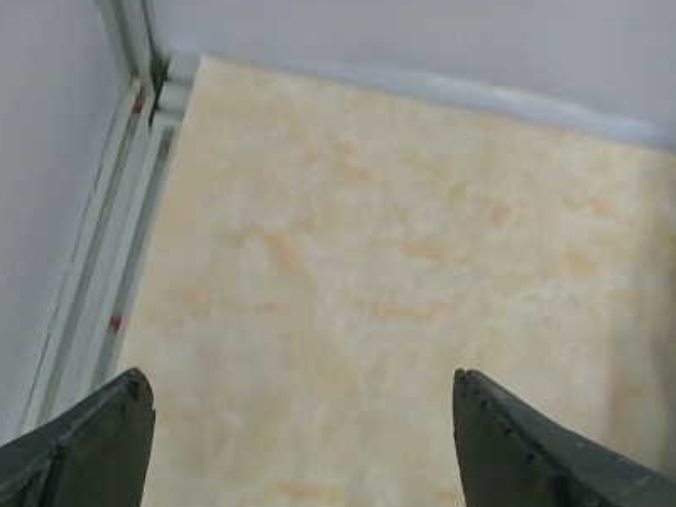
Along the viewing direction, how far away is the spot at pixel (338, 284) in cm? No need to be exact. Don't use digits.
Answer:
Fifty centimetres
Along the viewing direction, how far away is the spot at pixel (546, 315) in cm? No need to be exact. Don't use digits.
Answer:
Fifty-one centimetres
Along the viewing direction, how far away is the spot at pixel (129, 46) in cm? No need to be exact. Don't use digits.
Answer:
Fifty-three centimetres
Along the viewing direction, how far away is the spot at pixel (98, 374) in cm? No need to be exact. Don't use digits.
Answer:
Forty-six centimetres
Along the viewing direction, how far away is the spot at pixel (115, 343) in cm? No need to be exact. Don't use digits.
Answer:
Forty-six centimetres
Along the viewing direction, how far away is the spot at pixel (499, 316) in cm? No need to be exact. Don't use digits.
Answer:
Fifty centimetres
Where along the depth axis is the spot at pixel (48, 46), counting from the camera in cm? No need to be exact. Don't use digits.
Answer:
Forty-one centimetres
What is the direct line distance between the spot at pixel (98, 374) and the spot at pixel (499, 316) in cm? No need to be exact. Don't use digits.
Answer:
Thirty centimetres
